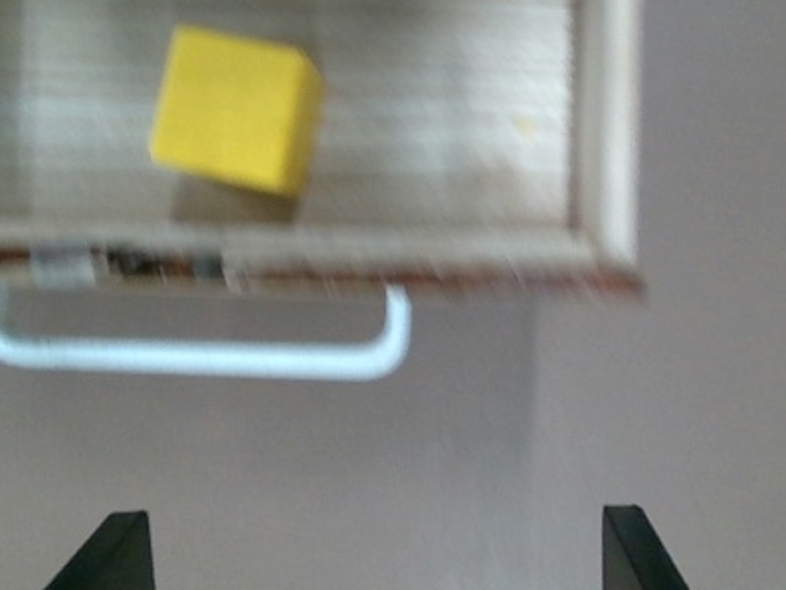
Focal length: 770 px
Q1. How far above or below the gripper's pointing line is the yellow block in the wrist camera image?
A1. up: 0.097 m

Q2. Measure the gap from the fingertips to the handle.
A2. approx. 0.129 m

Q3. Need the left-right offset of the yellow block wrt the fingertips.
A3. left: 0.054 m

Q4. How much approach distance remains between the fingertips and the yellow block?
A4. approx. 0.119 m

